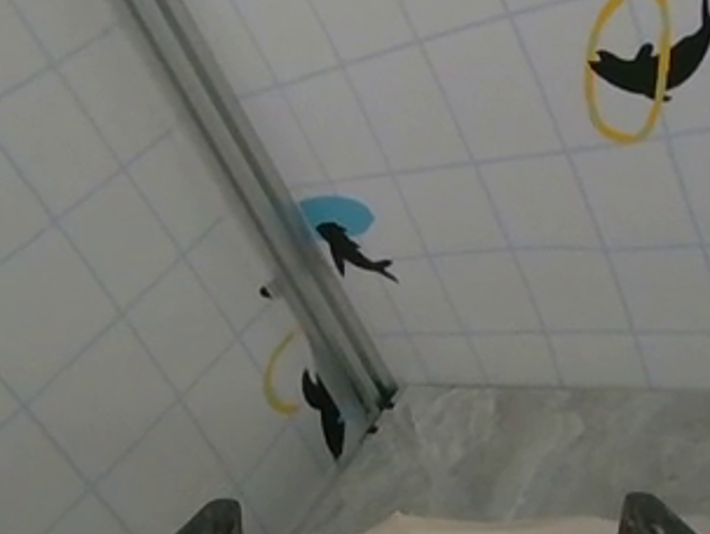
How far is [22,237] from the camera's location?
61.5cm

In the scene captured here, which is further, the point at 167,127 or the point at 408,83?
the point at 167,127

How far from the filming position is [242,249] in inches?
29.74

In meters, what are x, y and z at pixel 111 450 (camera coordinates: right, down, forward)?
(-0.169, 0.127, 0.658)

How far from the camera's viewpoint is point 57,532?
2.051 feet

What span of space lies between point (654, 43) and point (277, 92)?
29.1 cm

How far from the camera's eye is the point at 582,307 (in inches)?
26.05

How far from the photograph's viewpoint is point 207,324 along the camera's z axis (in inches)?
28.57

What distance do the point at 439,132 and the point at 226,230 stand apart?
206 millimetres

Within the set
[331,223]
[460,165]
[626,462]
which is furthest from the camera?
[331,223]

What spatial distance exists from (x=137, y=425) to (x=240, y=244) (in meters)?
0.17

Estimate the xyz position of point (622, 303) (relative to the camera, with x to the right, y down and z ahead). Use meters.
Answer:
(0.189, 0.025, 0.641)

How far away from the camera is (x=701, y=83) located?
50.8 centimetres

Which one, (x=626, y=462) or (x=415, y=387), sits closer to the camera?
(x=626, y=462)

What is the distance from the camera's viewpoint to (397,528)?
0.789 feet

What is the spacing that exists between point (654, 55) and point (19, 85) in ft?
1.34

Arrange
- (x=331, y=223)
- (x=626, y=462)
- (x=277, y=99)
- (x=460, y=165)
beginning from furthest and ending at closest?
(x=331, y=223), (x=277, y=99), (x=460, y=165), (x=626, y=462)

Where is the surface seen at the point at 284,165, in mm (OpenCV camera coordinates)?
(-55, -82, 735)

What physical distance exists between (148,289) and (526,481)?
303 mm

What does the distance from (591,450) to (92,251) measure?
37.2 cm

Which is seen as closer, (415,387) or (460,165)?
(460,165)

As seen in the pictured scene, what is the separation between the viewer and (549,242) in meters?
0.64

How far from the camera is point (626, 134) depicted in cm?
55.4
